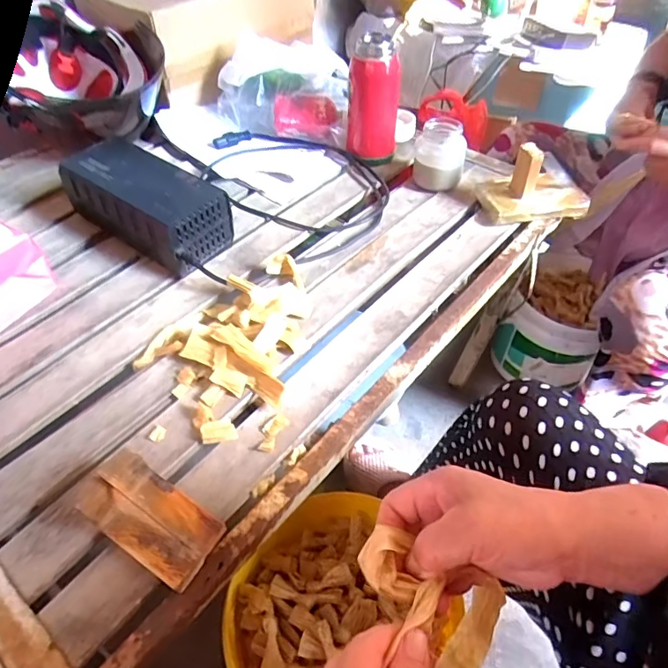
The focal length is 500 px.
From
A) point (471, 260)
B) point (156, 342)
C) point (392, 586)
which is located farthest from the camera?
point (471, 260)

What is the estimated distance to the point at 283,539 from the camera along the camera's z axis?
0.636m

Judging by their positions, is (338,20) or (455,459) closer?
(455,459)

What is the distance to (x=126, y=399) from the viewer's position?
0.529 m

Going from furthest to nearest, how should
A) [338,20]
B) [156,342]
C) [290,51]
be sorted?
[338,20], [290,51], [156,342]

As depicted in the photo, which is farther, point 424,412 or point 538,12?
point 538,12

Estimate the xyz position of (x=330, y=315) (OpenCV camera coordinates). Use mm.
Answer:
(-4, -22, 606)

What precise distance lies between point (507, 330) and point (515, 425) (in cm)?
58.0

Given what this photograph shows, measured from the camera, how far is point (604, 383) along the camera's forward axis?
80.1 cm

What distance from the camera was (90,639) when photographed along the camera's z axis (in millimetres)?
399

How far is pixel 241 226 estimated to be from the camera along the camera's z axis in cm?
71.5

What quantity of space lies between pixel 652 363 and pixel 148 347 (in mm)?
662

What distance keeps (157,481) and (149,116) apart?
0.622 m

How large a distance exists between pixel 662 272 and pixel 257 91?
663mm

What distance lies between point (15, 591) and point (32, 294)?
13.90 inches

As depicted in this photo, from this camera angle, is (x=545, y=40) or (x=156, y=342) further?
(x=545, y=40)

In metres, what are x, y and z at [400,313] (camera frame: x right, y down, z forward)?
(0.083, -0.026, 0.618)

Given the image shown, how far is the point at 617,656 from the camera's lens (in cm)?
35.9

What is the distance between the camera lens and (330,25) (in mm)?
1340

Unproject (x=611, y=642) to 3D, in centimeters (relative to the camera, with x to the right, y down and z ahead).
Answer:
(19.9, 22.2, 36.0)

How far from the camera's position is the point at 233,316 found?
591 mm

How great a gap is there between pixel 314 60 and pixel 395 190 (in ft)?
1.149

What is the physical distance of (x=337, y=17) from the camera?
130.6 cm
